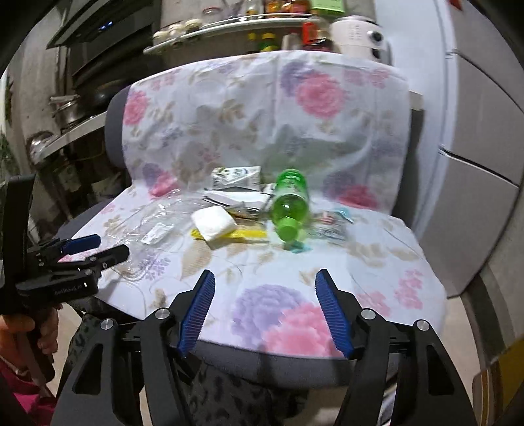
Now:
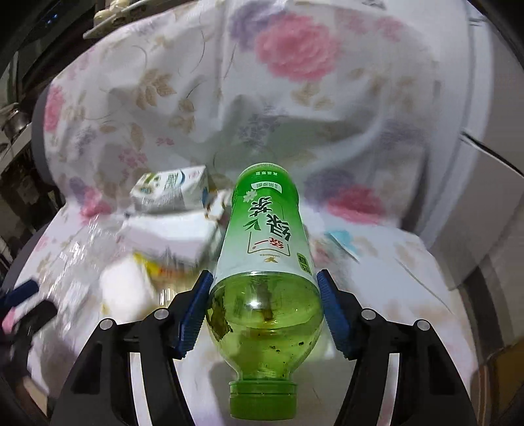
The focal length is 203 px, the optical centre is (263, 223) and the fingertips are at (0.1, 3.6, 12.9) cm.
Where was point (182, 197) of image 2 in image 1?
[247, 180]
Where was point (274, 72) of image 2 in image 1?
[306, 111]
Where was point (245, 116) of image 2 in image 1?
[289, 137]
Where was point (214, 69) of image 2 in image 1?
[270, 106]
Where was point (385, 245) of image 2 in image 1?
[373, 218]
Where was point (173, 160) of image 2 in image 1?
[238, 160]
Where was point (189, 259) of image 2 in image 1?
[255, 209]
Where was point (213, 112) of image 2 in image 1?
[269, 132]
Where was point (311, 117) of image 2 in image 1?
[327, 139]
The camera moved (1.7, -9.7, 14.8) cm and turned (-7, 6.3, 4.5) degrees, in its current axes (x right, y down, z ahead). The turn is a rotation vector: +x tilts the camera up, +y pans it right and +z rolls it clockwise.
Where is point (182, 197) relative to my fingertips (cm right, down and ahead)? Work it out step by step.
Match in image 1: (247, 180)
Lens distortion: small
Corrected for the turn = (247, 180) rotated by (7, -6.3, -4.5) degrees = (219, 155)
Disparity in y = 155 - 197 = -42 px
Pixels from centre = 155 - 223 = -68 px
Depth = (focal length * move down - pixels from centre * move ahead) / disparity = (203 * (-9.7) - (-68) * 14.8) / (-42) = (-1969.1 - (-1006.4)) / (-42) = -962.7 / (-42) = 22.9 cm
Right of the camera ~ -9.8 cm
Down from the camera ~ -3.1 cm
From the fingertips = (right, down, depth) - fingertips = (-9.8, -3.1, 22.9) - (0.1, 3.6, 12.9) = (-9.9, -6.7, 10.0) cm
Is that point where the fingertips would close? no
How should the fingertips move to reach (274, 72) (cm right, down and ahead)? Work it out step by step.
Match in image 1: (306, 111)
Lens distortion: too large to triangulate
Depth ~ 19.7 cm
Right of the camera ~ 1.3 cm
Down from the camera ~ -18.3 cm
From the fingertips = (right, down, depth) - fingertips = (1.3, -18.3, 19.7) - (0.1, 3.6, 12.9) = (1.2, -21.9, 6.8) cm
Is that point where the fingertips would close? no
